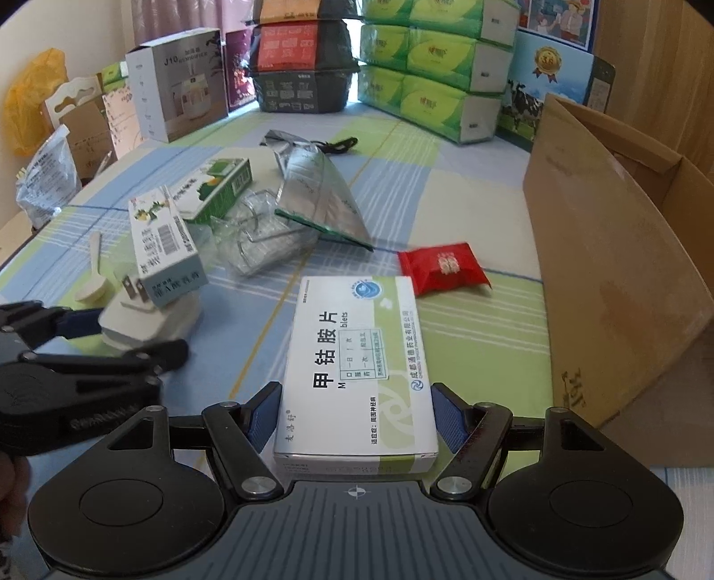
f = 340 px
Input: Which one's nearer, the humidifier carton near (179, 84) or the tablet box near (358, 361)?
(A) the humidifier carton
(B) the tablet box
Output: (B) the tablet box
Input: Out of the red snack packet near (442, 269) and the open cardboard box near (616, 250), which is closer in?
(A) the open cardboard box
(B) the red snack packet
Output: (A) the open cardboard box
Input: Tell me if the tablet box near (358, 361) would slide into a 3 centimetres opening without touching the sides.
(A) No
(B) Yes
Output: (A) No
